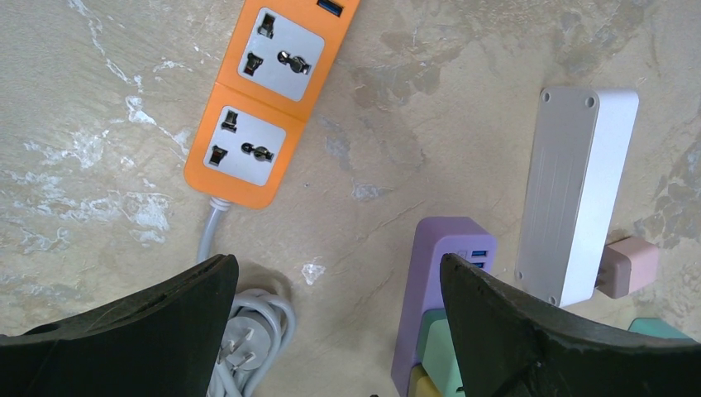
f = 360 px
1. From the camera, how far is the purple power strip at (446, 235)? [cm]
about 24 cm
